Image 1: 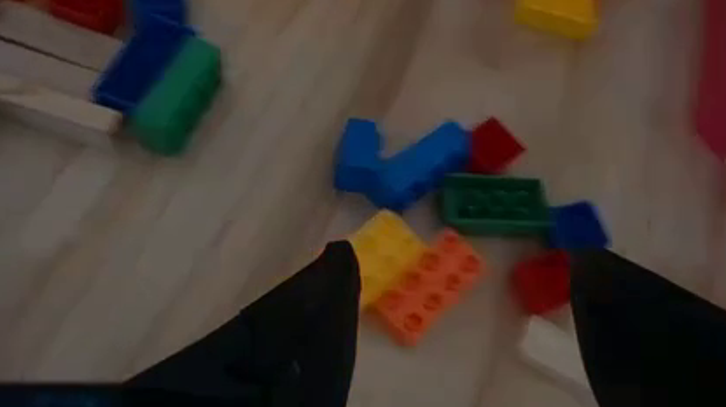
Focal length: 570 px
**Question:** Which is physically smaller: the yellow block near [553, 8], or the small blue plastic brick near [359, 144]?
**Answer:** small blue plastic brick

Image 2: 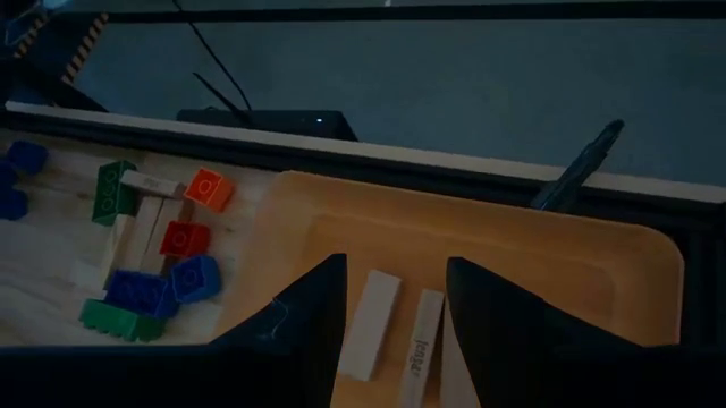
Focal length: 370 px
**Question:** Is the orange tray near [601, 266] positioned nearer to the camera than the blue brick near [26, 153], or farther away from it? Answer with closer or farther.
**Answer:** closer

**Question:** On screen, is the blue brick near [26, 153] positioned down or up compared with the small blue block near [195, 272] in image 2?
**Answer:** up

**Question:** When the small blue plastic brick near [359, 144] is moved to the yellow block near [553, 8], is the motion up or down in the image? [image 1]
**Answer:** up

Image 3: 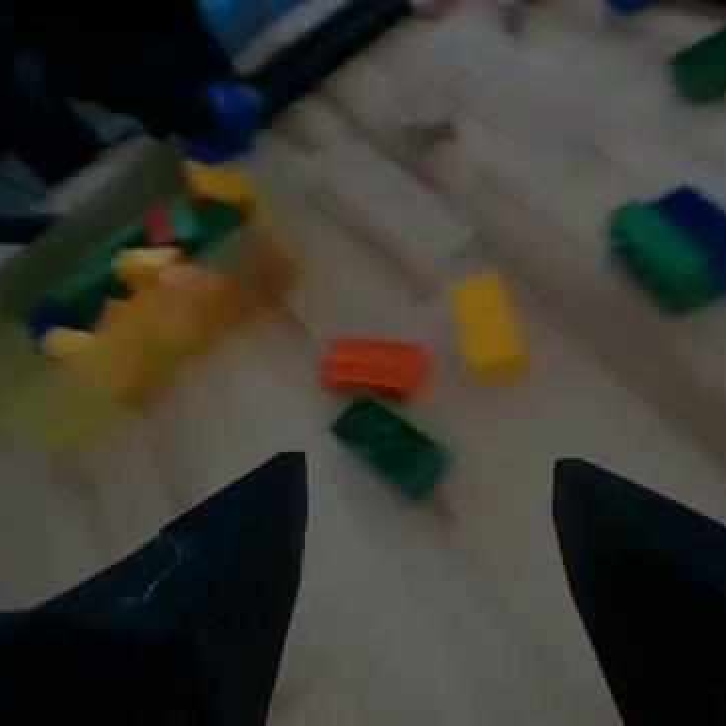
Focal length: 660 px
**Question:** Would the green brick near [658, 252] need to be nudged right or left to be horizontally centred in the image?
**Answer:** left

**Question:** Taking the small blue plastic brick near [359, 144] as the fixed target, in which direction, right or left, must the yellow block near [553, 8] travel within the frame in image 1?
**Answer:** left

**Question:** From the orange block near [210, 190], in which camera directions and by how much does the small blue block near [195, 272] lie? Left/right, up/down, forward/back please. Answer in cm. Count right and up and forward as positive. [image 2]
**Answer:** [0.0, -7.1, -2.9]

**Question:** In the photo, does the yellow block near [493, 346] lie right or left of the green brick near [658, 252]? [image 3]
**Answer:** left

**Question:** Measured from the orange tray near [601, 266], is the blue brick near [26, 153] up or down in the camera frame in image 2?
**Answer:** up

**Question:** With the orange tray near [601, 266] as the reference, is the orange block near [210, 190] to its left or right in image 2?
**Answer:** left

